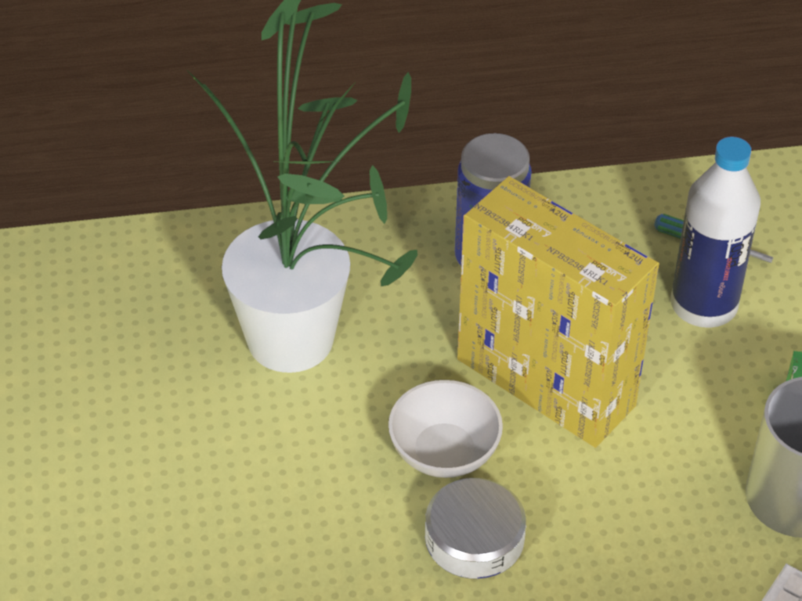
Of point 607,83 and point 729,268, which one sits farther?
point 607,83

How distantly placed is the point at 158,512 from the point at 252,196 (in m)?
1.477

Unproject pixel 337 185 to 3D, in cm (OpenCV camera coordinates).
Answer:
(-10.4, -18.8, 310.0)

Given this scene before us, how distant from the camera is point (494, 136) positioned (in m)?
1.760

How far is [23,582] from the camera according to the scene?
1.599 metres

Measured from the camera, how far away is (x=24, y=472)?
5.493 feet

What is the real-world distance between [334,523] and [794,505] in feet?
1.286

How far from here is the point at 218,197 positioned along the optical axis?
10.105 ft

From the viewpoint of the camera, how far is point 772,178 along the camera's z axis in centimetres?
191.8

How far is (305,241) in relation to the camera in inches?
67.62

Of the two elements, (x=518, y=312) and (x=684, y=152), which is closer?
(x=518, y=312)

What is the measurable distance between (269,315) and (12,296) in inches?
11.50

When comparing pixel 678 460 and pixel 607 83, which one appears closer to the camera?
pixel 678 460

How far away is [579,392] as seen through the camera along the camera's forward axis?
1.657 m

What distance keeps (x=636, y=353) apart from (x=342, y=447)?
27.4cm

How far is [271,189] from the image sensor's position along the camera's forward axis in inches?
121.74

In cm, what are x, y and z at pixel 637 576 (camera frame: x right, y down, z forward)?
(20.0, 23.3, 160.7)
